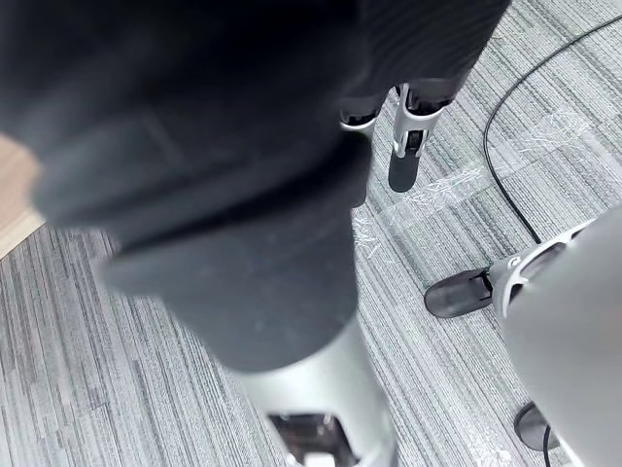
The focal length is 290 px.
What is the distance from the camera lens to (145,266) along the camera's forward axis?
0.06 meters

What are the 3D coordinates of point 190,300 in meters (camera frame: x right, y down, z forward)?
(-0.026, 0.013, 0.068)

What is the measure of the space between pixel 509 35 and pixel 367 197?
409 mm

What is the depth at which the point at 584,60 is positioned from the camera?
0.52 meters

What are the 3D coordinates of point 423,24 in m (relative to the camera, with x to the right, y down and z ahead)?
(0.020, -0.037, 0.050)

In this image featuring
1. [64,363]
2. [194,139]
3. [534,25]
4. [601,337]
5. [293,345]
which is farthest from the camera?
[64,363]

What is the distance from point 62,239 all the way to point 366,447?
3.424ft

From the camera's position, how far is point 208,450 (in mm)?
630

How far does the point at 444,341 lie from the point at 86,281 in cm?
90.6

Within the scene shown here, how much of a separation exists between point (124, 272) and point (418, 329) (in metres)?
0.55

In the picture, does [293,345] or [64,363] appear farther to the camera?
[64,363]

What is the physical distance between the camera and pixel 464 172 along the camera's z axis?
0.55 metres

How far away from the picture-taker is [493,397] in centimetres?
48.6

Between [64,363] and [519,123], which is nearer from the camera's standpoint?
[519,123]

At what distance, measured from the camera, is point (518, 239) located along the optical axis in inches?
19.90

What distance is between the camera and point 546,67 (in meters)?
0.53

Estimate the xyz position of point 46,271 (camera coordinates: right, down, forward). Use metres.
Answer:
(-0.770, 0.081, 0.874)

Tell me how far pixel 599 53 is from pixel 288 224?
76.3cm

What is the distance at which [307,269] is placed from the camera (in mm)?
70

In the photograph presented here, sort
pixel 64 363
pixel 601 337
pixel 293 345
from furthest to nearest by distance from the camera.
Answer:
pixel 64 363
pixel 601 337
pixel 293 345

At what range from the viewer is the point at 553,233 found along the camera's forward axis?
0.49 metres

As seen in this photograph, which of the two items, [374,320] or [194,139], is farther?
[374,320]

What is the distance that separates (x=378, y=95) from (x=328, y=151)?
0.123 feet
